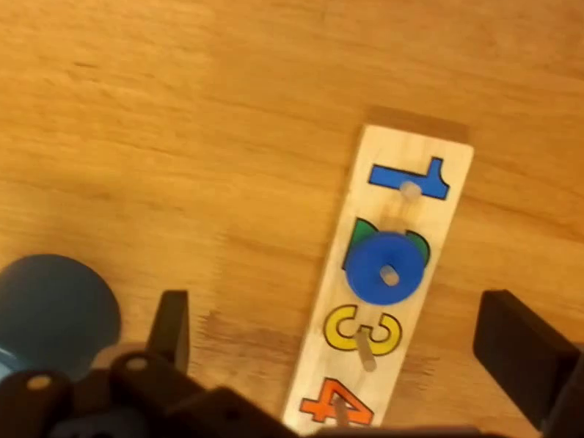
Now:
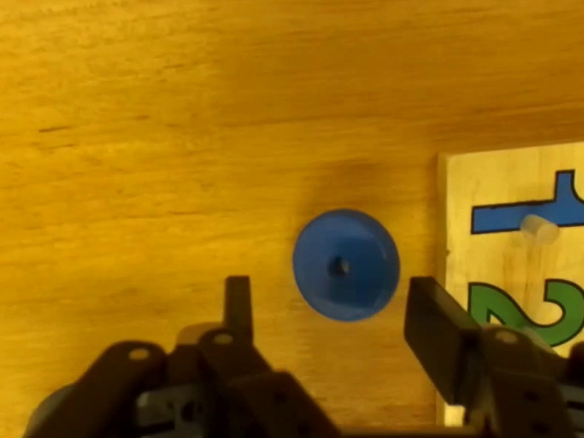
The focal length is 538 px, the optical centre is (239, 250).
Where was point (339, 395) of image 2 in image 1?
[232, 314]
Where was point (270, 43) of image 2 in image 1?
[249, 52]
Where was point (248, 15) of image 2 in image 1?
[239, 29]
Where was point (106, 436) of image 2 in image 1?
on the gripper
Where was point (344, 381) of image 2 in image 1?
[238, 305]
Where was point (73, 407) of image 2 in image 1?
on the gripper
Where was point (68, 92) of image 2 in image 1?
[103, 42]
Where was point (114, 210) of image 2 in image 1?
[110, 134]
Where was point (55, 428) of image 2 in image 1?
on the gripper
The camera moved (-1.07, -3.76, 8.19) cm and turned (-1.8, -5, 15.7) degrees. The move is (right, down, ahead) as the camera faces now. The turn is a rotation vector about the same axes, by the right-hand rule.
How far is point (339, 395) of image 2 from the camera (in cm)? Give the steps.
Same point in image 1: (232, 314)
Lens distortion: small
With the camera's turn undone = (232, 314) rotated by (1.8, 5, -15.7) degrees = (294, 290)
Shift in y = 290 - 395 = -105 px
Pixels from centre = 290 - 250 = 40 px
Depth = (focal length * move down - pixels from centre * move ahead) / shift = (538 * (-3.76) - 40 * 8.19) / (-105) = (-2022.88 - 327.6) / (-105) = -2350.48 / (-105) = 22.4 cm
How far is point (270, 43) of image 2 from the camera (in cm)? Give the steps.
Same point in image 1: (249, 52)
Lens distortion: small
With the camera's turn undone = (249, 52) rotated by (1.8, 5, -15.7) degrees = (239, 31)
Shift in x = 239 - 270 = -31 px
Pixels from centre = 239 - 239 = 0 px
Depth = (focal length * move right - pixels from centre * move ahead) / shift = (538 * (-1.07) - 0 * 8.19) / (-31) = (-575.66 - 0) / (-31) = -575.66 / (-31) = 18.6 cm
